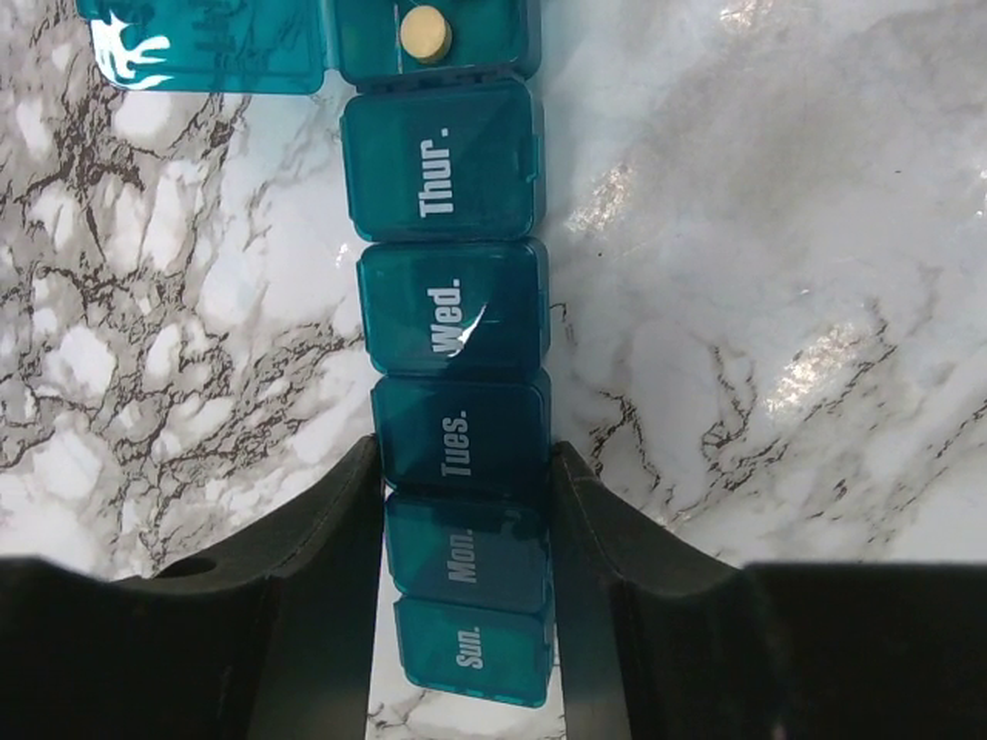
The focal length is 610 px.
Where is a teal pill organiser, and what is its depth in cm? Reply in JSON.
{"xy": [451, 309], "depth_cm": 12.4}
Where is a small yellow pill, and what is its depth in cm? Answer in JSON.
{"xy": [426, 34], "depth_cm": 11.0}
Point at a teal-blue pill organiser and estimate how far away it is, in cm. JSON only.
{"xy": [498, 42], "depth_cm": 10.8}
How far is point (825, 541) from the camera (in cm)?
14.0
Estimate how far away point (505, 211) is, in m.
0.115
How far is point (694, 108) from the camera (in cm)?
12.2
